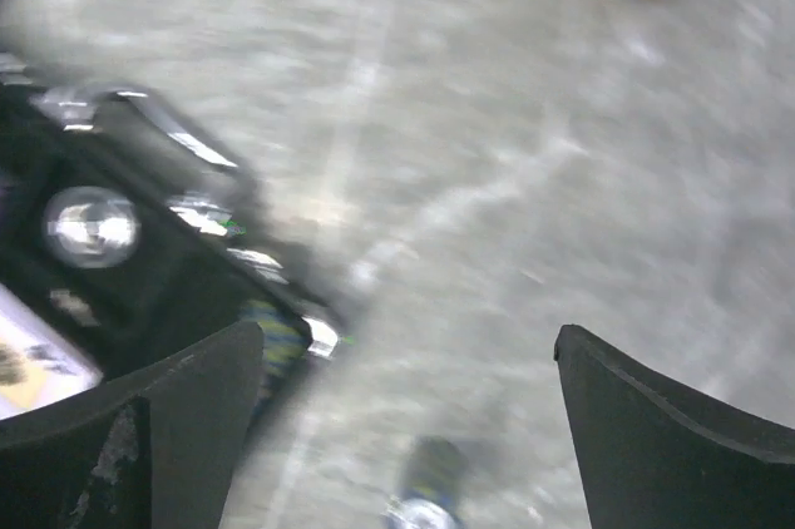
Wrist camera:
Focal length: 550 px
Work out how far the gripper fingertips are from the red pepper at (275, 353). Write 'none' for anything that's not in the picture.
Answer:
none
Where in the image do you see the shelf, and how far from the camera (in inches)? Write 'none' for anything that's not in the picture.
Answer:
none
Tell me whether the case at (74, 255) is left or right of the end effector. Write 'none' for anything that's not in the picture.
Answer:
left
